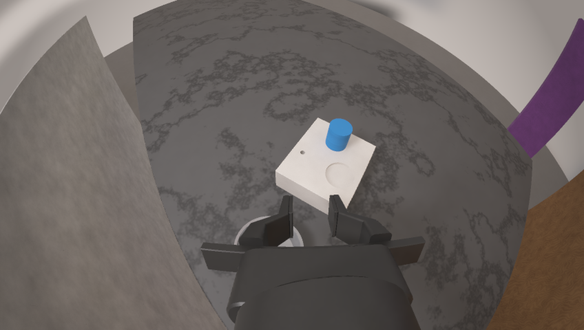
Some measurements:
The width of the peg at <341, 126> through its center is 2.8 centimetres.
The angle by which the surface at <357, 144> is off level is 0°.
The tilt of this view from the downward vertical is 33°.
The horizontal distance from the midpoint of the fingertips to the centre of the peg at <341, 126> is 12.0 centimetres.
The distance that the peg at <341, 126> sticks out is 3.0 centimetres.
